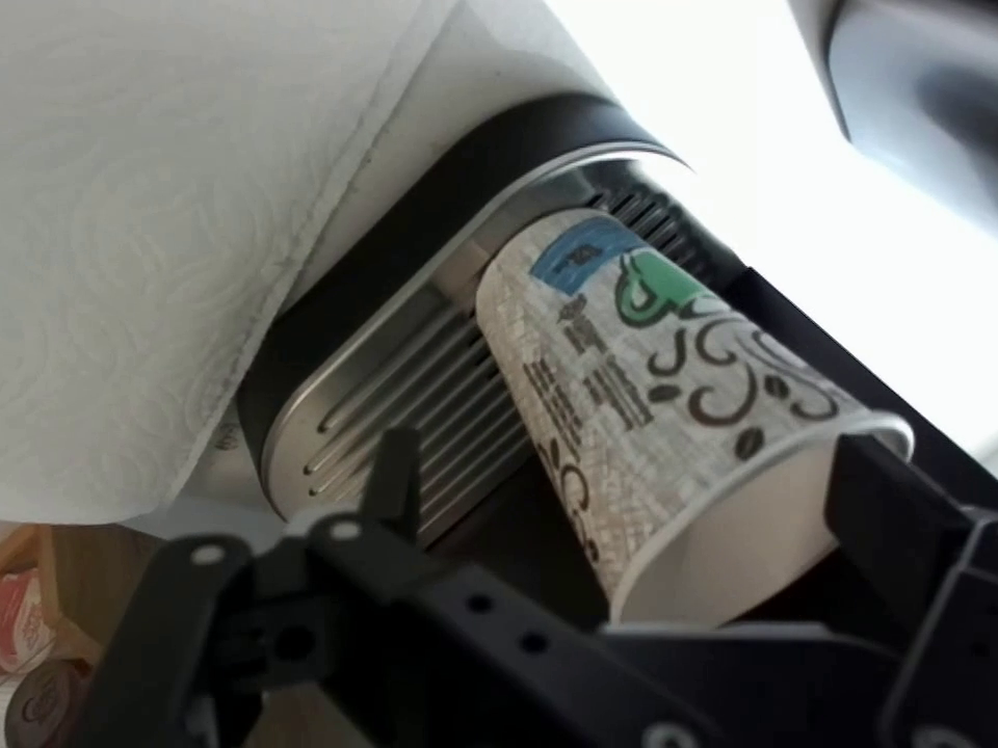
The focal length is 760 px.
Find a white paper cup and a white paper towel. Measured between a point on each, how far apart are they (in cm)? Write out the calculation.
White paper cup: pixel (688, 424), depth ≈ 17.8 cm
White paper towel: pixel (83, 157), depth ≈ 20.4 cm
Difference across the image ≈ 17.0 cm
Depth difference = 20.4 - 17.8 = 2.6 cm
Distance = sqrt(difference across the image^2 + depth difference^2) = sqrt(17.0^2 + 2.6^2) = 17.2 cm
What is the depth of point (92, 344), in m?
0.240
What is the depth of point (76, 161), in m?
0.204
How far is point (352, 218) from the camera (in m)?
0.257
